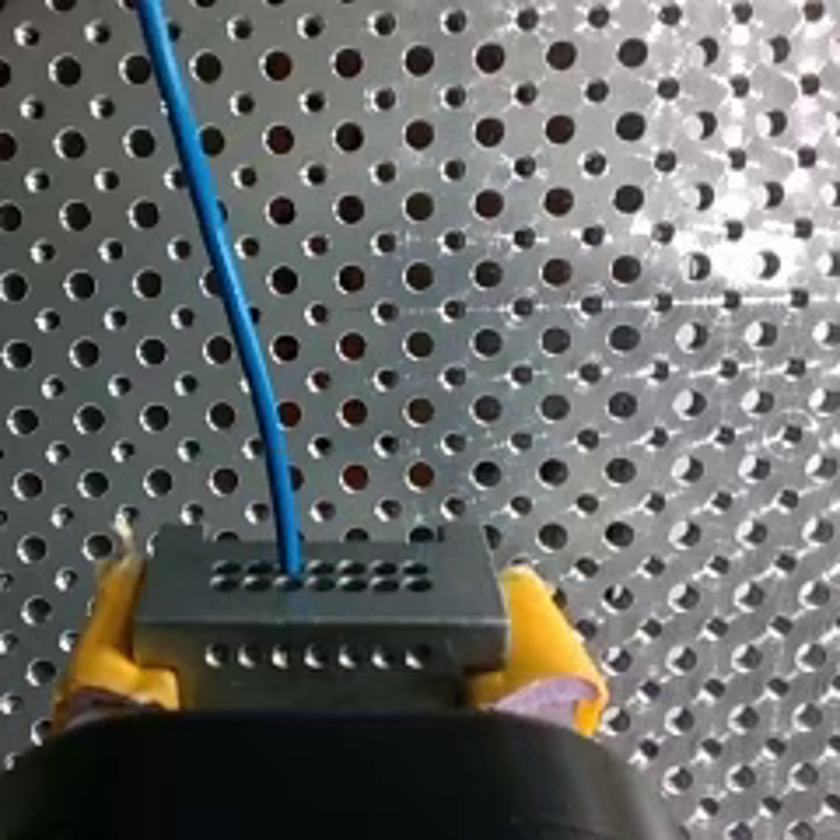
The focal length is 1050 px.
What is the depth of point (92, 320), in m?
0.313
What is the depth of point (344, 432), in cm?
31.8
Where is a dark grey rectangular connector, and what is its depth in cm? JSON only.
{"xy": [365, 635], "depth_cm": 11.5}
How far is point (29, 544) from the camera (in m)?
0.330
